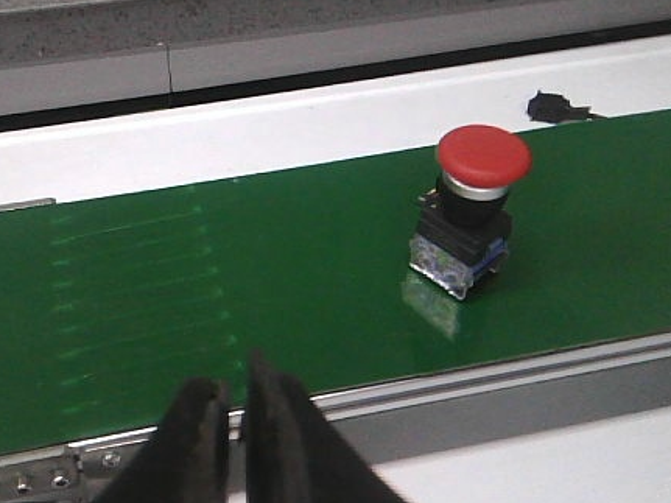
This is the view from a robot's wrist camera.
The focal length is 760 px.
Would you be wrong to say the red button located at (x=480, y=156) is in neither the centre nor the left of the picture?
no
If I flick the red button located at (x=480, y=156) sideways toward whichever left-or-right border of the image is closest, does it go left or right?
right
